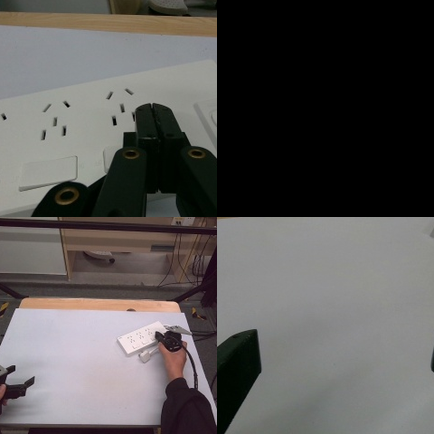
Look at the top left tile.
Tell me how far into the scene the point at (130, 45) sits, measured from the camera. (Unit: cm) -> 22.9 cm
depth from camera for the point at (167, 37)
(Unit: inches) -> 8.9 in
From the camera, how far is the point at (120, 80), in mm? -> 150 mm
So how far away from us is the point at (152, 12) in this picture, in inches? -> 64.0 in
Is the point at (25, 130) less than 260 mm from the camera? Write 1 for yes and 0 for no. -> 1
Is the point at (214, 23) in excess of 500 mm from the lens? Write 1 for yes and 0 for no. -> 0
